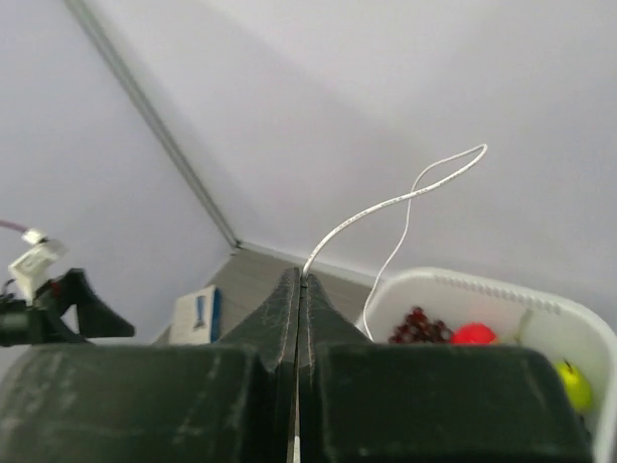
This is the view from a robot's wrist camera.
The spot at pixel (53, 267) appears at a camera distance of 87.1 cm.
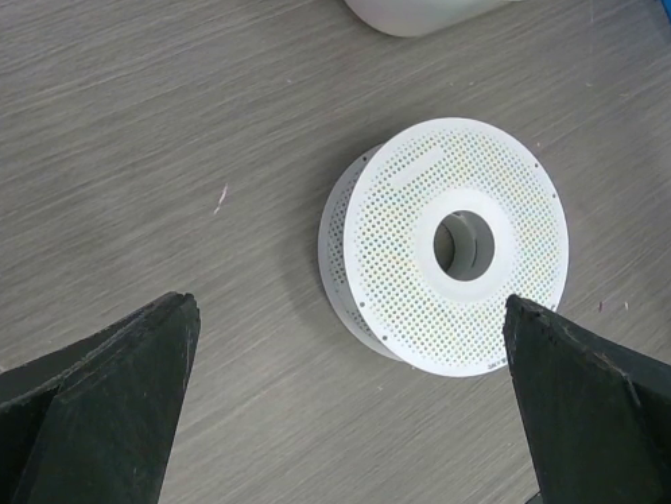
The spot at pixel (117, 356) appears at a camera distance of 10.2 cm.
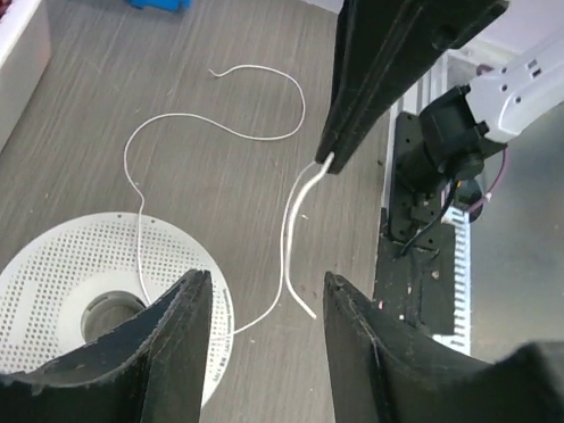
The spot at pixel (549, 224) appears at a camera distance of 64.0 cm.
